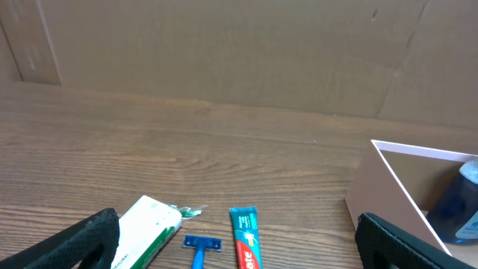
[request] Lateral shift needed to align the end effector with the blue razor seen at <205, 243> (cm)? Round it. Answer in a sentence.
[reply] Seen from the wrist camera, the blue razor seen at <205, 243> is offset from the fingertips by 4 centimetres left.
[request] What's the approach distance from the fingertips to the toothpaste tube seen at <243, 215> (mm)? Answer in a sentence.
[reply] The remaining forward travel before the fingers are even with the toothpaste tube seen at <243, 215> is 154 millimetres.
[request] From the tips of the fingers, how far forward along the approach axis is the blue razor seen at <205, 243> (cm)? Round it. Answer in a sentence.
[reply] To be level with the blue razor seen at <205, 243>, the gripper must still advance 11 centimetres.
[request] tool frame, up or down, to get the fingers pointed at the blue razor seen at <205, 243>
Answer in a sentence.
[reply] For pointing at the blue razor seen at <205, 243>, the required vertical shift in the tool frame is down.
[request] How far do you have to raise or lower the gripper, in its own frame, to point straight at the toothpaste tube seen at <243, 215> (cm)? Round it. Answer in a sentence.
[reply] The up/down offset of the toothpaste tube seen at <243, 215> from the tool axis, in the gripper frame, is 15 centimetres down.
